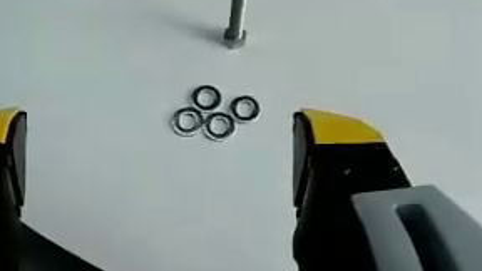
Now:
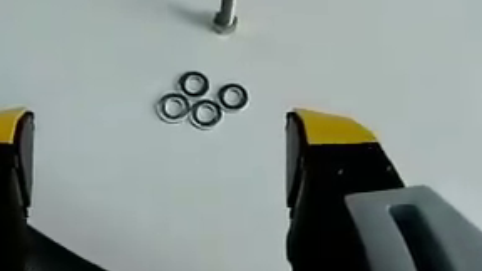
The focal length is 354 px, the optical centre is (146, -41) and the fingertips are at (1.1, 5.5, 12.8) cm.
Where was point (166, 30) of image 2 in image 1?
[177, 48]
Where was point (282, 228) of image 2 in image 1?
[289, 228]
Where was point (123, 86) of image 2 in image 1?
[134, 102]
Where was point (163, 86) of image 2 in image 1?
[176, 101]
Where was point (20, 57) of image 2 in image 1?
[34, 77]
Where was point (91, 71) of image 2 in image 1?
[104, 89]
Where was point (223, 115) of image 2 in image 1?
[236, 127]
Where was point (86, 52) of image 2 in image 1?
[99, 71]
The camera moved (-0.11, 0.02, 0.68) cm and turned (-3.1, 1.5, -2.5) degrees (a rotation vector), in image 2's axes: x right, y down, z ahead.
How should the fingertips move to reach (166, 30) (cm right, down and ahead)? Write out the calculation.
In image 1: (177, 48)
Lens distortion: small
Without the rotation = (177, 48) rotated by (3.1, -1.5, 2.5) degrees = (164, 29)
Disparity in x = 164 - 166 = -2 px, too small to triangulate
Depth ≈ 24.1 cm
Right of the camera = (x - centre x) × depth / focal length = (166 - 146) × 24.1 / 354 = 1.4 cm
Down from the camera = (y - centre y) × depth / focal length = (30 - (-41)) × 24.1 / 354 = 4.8 cm
Offset = (right, down, depth) - fingertips = (1.4, 4.8, 24.1) - (1.1, 5.5, 12.8) = (0.3, -0.7, 11.3) cm
Would the fingertips close on that exact spot? no
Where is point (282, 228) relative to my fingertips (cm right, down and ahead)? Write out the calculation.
In image 1: (289, 228)
Lens distortion: too large to triangulate
Depth ≈ 14.3 cm
Right of the camera ≈ 7.5 cm
Down from the camera ≈ 15.0 cm
Offset = (right, down, depth) - fingertips = (7.5, 15.0, 14.3) - (1.1, 5.5, 12.8) = (6.4, 9.5, 1.5) cm
Would the fingertips close on that exact spot? no
